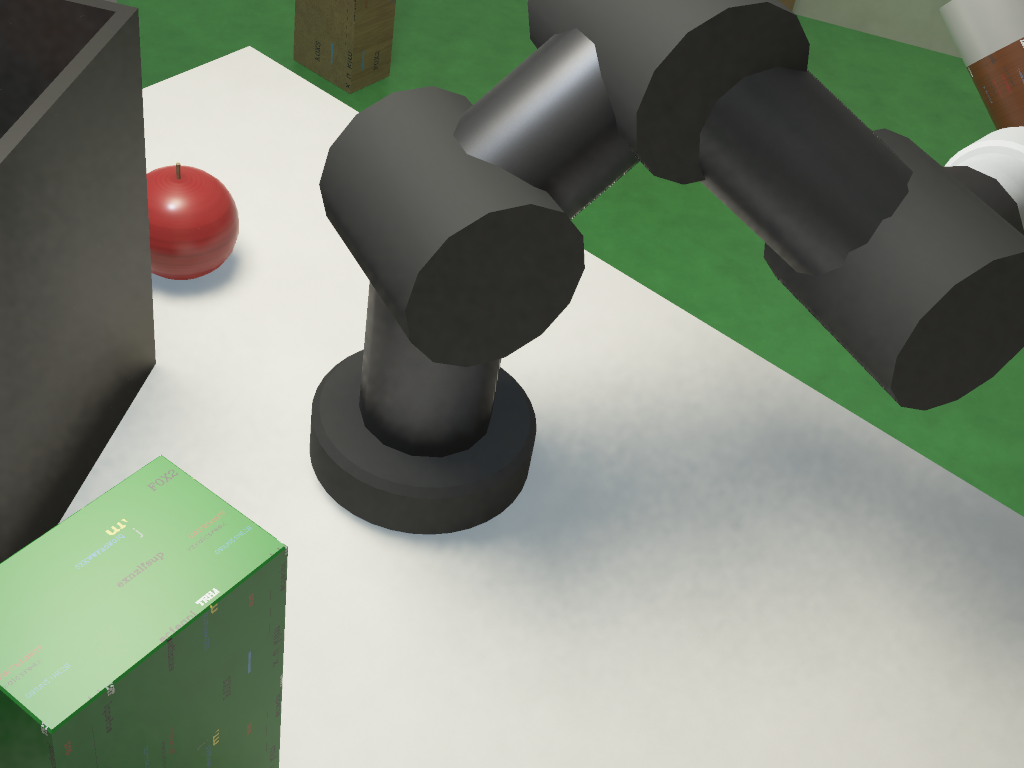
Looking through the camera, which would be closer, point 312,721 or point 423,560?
point 312,721

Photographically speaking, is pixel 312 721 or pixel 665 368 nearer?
pixel 312 721

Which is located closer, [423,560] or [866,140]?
[866,140]

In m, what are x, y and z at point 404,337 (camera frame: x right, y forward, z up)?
(-0.051, 0.662, 0.022)

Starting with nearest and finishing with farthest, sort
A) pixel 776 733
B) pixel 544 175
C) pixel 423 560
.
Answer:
pixel 544 175 → pixel 776 733 → pixel 423 560

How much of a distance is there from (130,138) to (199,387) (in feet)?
0.533

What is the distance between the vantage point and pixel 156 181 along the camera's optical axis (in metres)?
0.806

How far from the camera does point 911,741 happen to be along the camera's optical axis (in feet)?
2.184

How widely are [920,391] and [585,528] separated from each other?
19.3 centimetres

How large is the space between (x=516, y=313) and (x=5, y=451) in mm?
234

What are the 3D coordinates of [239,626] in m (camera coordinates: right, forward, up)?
(-0.094, 0.480, -0.083)

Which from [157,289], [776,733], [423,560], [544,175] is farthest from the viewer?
[157,289]

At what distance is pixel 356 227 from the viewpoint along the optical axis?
2.094 feet

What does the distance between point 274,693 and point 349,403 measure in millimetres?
227

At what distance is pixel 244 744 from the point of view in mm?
533

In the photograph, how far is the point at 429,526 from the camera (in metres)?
0.710

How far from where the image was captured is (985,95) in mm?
863

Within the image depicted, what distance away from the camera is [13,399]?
23.72 inches

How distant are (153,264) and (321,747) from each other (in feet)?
1.063

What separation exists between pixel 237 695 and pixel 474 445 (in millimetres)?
244

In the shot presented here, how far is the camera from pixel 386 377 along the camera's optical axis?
0.685m

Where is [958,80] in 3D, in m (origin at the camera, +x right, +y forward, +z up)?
(0.927, 2.897, 0.630)

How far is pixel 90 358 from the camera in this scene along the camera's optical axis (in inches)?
26.86
